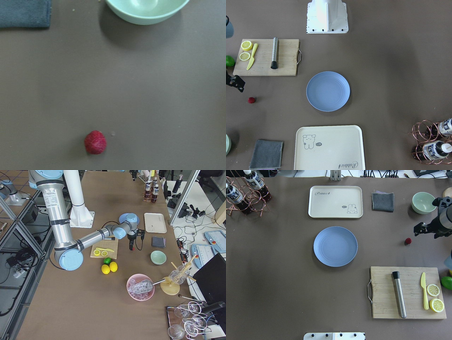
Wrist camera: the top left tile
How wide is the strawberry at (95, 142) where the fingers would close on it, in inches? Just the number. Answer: 1.2
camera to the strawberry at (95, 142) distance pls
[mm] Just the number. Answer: 218
